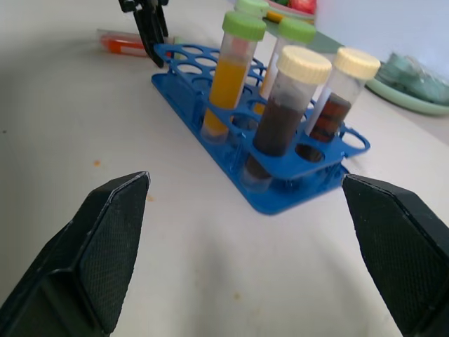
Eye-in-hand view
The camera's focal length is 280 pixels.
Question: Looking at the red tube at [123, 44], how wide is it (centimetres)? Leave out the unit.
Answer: 3.0

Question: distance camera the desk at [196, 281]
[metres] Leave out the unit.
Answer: 0.173

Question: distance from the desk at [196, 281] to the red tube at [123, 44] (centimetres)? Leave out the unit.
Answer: 33.9

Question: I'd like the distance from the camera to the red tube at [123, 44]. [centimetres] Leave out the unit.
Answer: 38.0

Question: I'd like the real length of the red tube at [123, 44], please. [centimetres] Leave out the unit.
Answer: 5.7

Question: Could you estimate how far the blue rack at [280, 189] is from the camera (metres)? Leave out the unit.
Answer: 0.252

